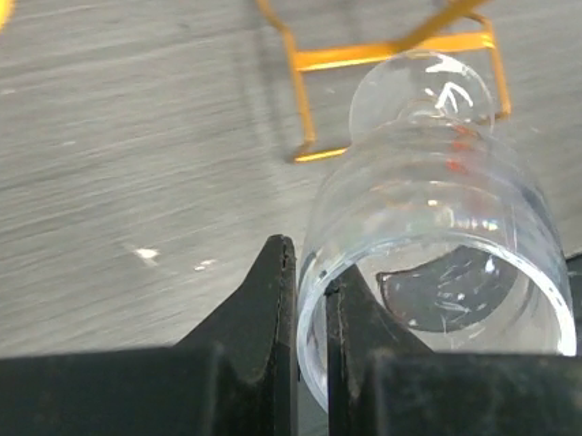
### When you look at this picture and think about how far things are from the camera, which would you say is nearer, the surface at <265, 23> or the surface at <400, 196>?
The surface at <400, 196>

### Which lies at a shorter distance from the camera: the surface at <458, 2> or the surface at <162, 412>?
The surface at <162, 412>

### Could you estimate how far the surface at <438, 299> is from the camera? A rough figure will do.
6 inches

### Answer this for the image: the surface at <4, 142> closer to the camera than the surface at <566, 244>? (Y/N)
Y

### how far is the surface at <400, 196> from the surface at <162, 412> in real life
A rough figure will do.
4 inches

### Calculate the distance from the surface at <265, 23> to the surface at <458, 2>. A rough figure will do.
6 inches

